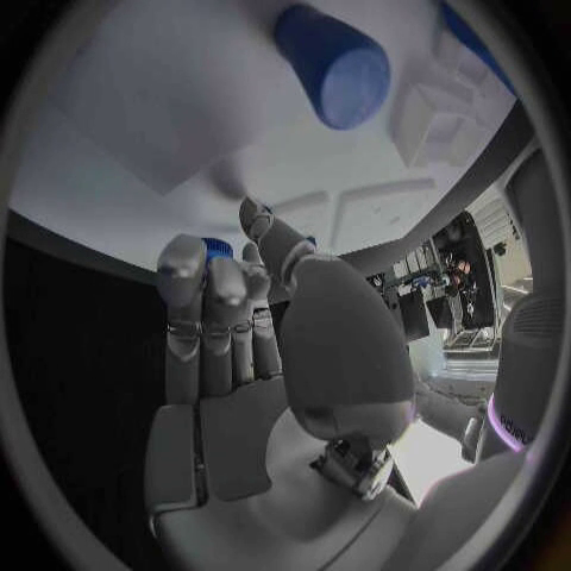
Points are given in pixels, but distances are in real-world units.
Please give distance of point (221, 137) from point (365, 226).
I get 17.8 cm.
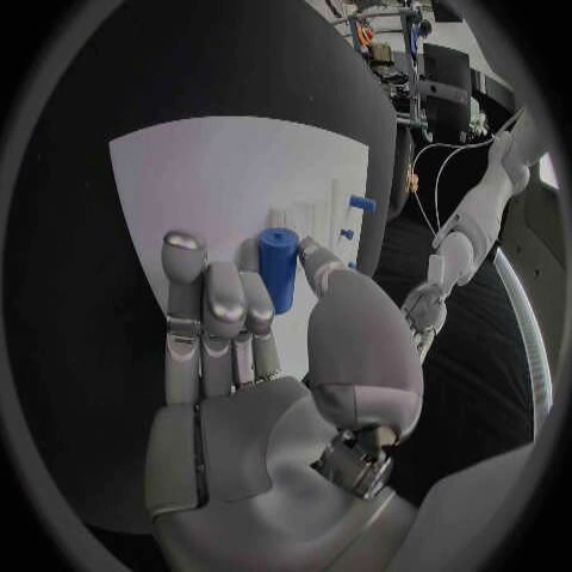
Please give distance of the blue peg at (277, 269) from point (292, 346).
I get 14.6 cm.
